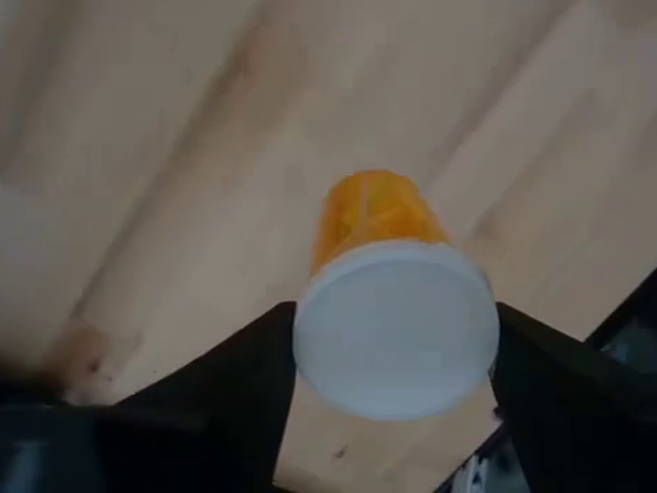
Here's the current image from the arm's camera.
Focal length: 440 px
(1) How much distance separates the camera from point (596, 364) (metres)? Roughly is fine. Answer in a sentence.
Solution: The estimated depth of point (596, 364) from the camera is 0.07 metres.
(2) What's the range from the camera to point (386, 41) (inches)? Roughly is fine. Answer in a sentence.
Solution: Looking through the camera, point (386, 41) is about 10 inches away.
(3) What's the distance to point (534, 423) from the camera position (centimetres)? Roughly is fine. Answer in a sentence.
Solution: Relative to the camera, point (534, 423) sits at a depth of 8 centimetres.
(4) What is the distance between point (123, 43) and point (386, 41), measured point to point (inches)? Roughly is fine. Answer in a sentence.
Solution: The real-world distance between point (123, 43) and point (386, 41) is approximately 5 inches.
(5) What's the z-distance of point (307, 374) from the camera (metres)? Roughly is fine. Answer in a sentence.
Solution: The distance from the camera to point (307, 374) is 0.10 metres.
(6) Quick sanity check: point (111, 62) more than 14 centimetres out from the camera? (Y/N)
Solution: Y
